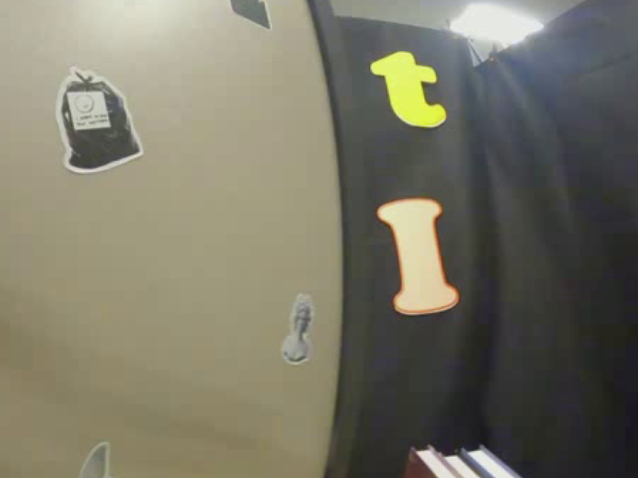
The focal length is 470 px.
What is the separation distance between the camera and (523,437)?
3.160 feet

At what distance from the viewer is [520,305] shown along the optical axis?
1.081m

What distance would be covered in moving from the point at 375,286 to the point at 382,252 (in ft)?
0.305

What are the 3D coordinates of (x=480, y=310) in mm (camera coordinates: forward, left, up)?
(1133, -423, -183)

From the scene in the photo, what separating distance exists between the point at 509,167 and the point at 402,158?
31.1cm

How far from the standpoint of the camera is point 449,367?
1085 mm

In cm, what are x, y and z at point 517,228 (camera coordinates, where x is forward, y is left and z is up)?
(113.9, -52.6, 5.1)

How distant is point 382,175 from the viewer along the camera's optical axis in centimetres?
115.8

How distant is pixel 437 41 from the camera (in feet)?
4.414

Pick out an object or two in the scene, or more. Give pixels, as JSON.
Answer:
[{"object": "tall pale grey cabinet", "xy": [124, 249]}]

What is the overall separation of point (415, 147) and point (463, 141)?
0.552 feet

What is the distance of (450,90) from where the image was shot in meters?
1.294

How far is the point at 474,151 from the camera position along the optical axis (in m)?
1.251

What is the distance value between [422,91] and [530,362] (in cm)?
83.4

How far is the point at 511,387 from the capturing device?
1.032 m
